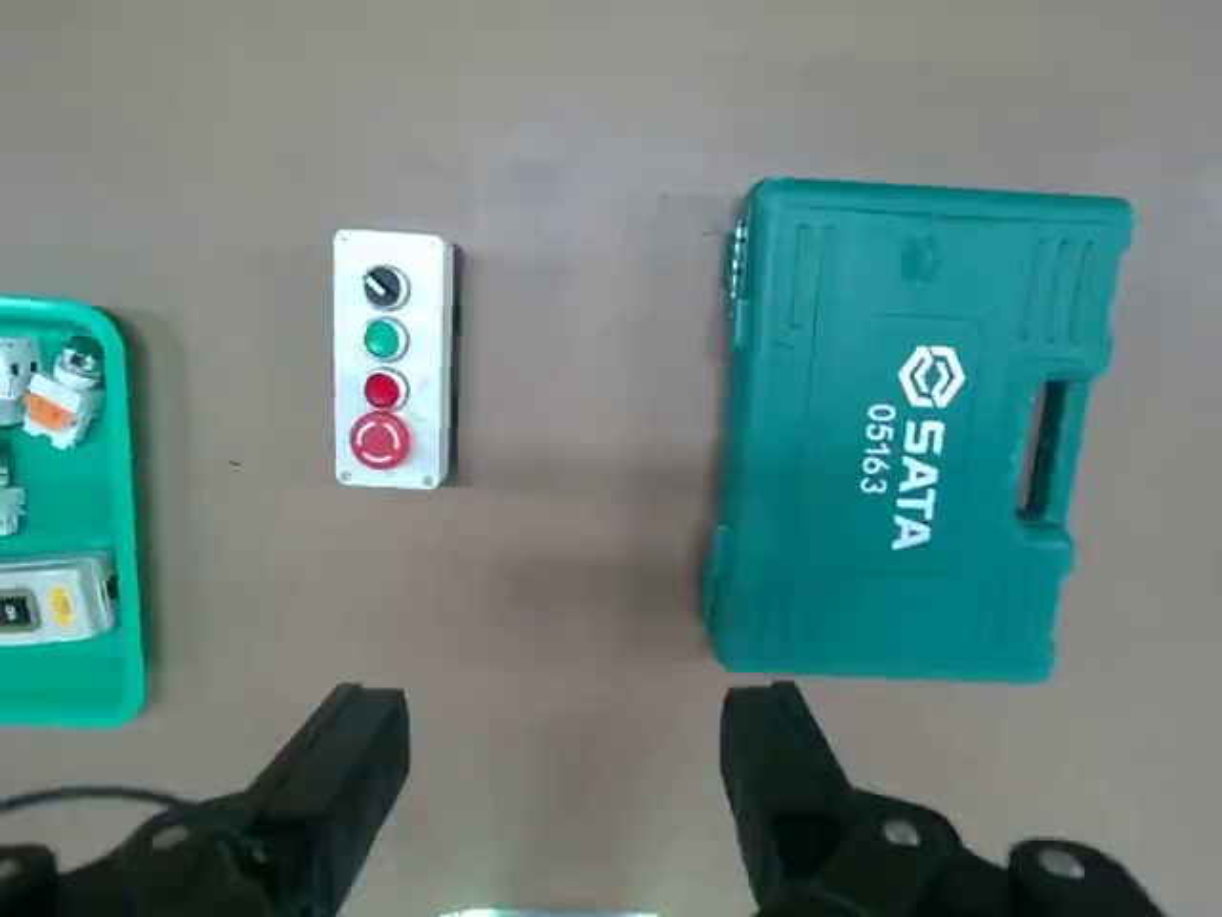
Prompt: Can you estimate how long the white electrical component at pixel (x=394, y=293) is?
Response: Around 16.6 cm.

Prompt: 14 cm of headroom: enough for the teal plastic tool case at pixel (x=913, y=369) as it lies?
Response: Yes.

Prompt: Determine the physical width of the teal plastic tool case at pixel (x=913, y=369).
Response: Around 25.8 cm.

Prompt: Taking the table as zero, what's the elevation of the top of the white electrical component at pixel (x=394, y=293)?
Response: Around 8.2 cm.

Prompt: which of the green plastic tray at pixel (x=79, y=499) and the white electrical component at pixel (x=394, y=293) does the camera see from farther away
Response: The green plastic tray.

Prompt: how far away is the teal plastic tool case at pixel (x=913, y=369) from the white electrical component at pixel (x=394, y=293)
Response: Around 34.3 cm.

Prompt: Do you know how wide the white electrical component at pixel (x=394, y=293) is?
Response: Around 7.6 cm.

